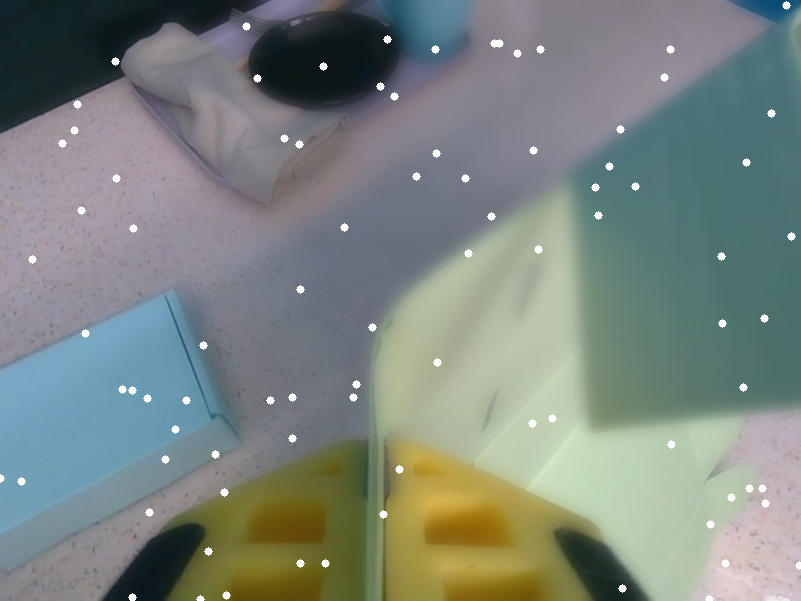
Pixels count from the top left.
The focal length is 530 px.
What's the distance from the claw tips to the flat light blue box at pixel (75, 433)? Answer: 280mm.
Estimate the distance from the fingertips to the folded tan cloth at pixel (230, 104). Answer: 409mm.
